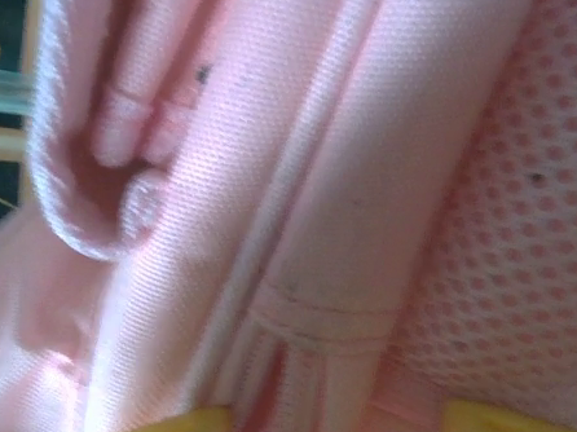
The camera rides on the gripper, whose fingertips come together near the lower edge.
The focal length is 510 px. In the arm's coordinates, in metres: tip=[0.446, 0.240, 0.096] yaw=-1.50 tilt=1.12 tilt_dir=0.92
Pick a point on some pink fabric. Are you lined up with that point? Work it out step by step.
Pink fabric: at (378, 170)
Going straight down, the gripper lands at: (333, 428)
Gap right in the picture ≈ 0.026 m
Gap up in the picture ≈ 0.041 m
Picture right, in the arm's axes = (cos(yaw), sin(yaw)) = (cos(-1.50), sin(-1.50)) = (0.071, -0.997)
Picture up, in the arm's axes = (-sin(yaw), cos(yaw)) = (0.997, 0.071)
Move = gap right × picture right + gap up × picture up = 0.026 × (0.071, -0.997) + 0.041 × (0.997, 0.071) = (0.043, -0.023) m
Target = tip + move = (0.446, 0.240) + (0.043, -0.023) = (0.489, 0.217) m
Length of the move = √(0.043² + (-0.023)²) = 0.049 m
Lined up (within 0.02 m)? 0.049 ≥ 0.02, so no
